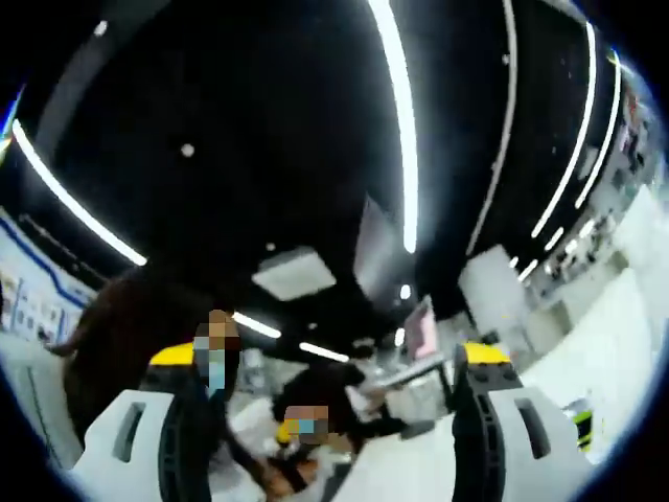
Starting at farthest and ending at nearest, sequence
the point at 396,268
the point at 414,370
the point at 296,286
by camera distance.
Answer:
the point at 296,286
the point at 396,268
the point at 414,370

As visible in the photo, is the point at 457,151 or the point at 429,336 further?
the point at 457,151

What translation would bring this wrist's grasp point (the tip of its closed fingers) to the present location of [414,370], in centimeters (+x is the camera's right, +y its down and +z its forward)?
(28.5, 37.4, 54.0)

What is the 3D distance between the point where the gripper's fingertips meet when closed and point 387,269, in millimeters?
909

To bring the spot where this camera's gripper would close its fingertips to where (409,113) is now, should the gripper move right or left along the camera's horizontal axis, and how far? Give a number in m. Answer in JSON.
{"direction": "right", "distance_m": 0.668}

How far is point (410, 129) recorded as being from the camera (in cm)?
172.1

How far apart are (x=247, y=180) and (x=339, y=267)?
2.118 metres

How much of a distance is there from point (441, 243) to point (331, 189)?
8.397ft

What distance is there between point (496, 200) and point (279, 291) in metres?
4.269

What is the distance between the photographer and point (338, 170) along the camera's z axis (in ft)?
7.854

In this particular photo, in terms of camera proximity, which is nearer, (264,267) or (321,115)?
(321,115)

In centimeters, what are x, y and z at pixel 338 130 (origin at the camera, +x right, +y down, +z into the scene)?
(6.8, -121.2, 201.3)

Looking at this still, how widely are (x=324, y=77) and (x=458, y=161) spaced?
2131 millimetres

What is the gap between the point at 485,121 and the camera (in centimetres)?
208.6

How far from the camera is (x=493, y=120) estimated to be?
6.759 ft

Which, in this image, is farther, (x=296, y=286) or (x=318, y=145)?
(x=296, y=286)

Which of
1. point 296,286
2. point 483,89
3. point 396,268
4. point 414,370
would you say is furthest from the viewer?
point 296,286

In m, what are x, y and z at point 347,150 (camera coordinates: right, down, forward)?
(0.174, -1.075, 2.214)

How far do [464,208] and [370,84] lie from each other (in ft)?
8.752

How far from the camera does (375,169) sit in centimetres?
248.4

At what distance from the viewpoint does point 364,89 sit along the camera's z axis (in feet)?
5.607

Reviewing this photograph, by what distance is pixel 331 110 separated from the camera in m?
1.831

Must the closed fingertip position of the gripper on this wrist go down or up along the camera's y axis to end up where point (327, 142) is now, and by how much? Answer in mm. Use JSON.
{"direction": "up", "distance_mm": 1161}

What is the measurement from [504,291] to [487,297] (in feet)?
1.309

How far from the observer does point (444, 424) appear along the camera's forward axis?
384 millimetres

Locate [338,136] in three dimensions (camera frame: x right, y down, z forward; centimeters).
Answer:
(6.9, -116.6, 206.9)

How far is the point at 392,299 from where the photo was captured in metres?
1.082
